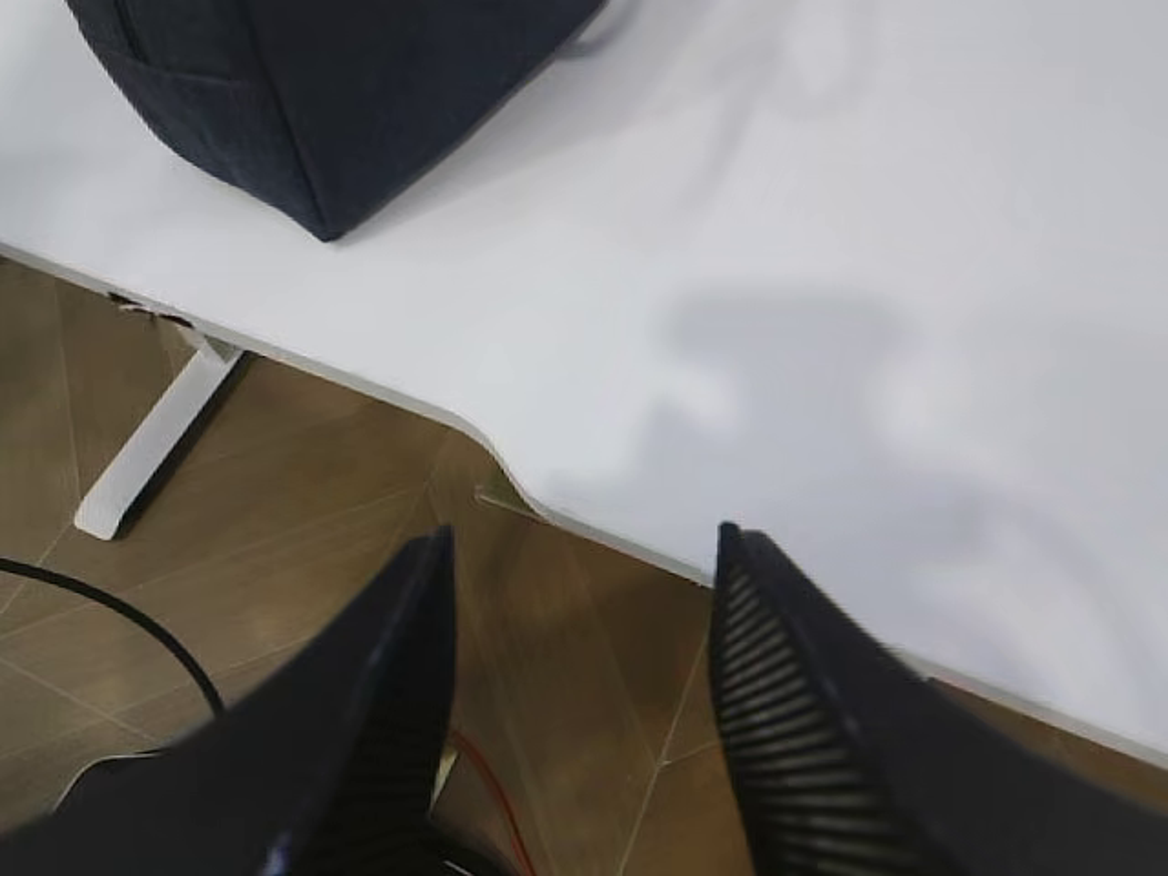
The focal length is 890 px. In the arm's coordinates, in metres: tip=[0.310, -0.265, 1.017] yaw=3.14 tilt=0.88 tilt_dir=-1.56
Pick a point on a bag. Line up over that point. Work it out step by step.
Bag: at (318, 104)
Spot straight below the gripper: (580, 813)
Error right in the picture ~ -0.106 m
Error up in the picture ~ 0.251 m
Picture right, in the arm's axes = (cos(yaw), sin(yaw)) = (cos(3.14), sin(3.14)) = (-1.000, 0.002)
Picture up, in the arm's axes = (-sin(yaw), cos(yaw)) = (-0.002, -1.000)
Move = error right * picture right + error up * picture up = -0.106 * (-1.000, 0.002) + 0.251 * (-0.002, -1.000) = (0.105, -0.251) m
Target = tip + move = (0.310, -0.265) + (0.105, -0.251) = (0.415, -0.516) m
Length of the move = sqrt(0.105**2 + (-0.251)**2) = 0.272 m
Lined up to begin with (within 0.02 m)? 0.272 >= 0.02, so no
